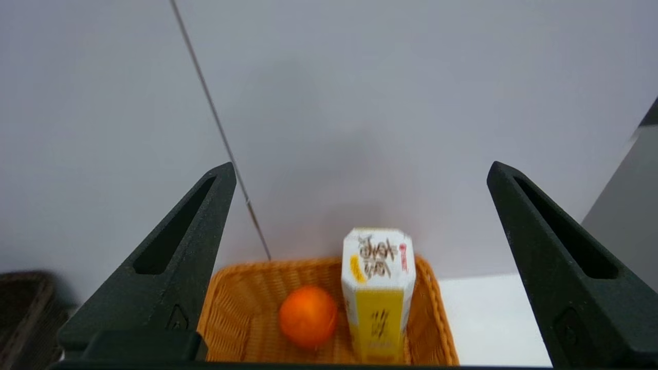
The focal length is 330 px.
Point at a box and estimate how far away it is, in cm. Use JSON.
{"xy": [378, 274], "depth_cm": 28.4}
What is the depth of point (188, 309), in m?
0.081
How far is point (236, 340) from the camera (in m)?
0.449
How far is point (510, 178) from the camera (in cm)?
10.3
